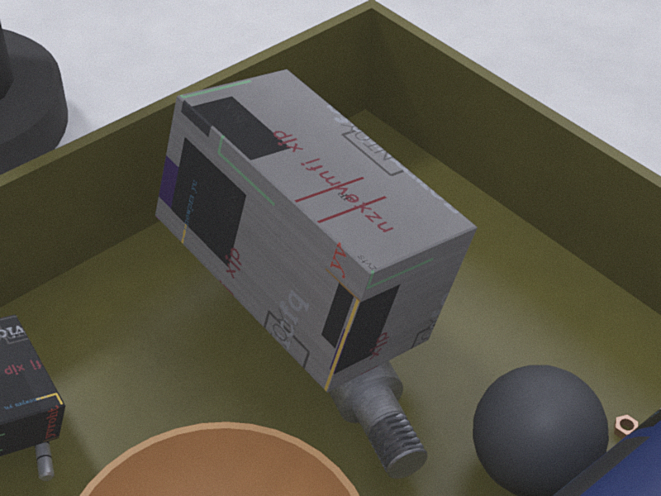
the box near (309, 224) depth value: 420 millimeters.
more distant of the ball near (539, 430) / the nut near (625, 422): The nut.
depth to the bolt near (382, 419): 452 millimeters.
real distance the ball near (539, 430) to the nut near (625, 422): 83 millimeters.
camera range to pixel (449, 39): 704 millimeters.
